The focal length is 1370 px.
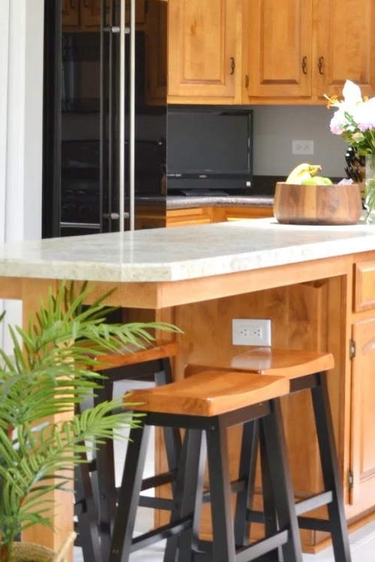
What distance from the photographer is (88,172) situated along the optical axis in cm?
563

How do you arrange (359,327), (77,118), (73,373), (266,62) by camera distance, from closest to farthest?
(73,373) → (359,327) → (77,118) → (266,62)

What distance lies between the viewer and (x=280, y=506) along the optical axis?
3.25m

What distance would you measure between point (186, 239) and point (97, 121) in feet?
6.44

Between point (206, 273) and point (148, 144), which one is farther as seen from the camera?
point (148, 144)

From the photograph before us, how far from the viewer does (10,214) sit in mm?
5332

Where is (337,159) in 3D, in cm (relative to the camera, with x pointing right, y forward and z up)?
(81, 737, 65)

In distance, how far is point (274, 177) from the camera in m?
7.46

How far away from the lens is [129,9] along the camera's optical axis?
18.8ft

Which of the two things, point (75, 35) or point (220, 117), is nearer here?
point (75, 35)

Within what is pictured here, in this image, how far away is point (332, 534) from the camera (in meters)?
3.69

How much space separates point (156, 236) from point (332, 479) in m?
0.85

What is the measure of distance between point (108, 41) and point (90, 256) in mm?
2669

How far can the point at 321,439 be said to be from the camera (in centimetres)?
362

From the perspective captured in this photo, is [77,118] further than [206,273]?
Yes

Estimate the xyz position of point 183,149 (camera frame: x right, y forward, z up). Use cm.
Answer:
(-2, 722, 70)

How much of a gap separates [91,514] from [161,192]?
277 cm

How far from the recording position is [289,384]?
3.36 meters

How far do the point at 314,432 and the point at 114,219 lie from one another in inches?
81.9

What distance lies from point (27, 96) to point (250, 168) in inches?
88.0

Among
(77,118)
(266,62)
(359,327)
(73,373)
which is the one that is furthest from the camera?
(266,62)

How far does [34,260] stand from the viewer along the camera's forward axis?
10.0 feet

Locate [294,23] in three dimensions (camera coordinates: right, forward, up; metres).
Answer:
(0.54, 6.86, 1.30)
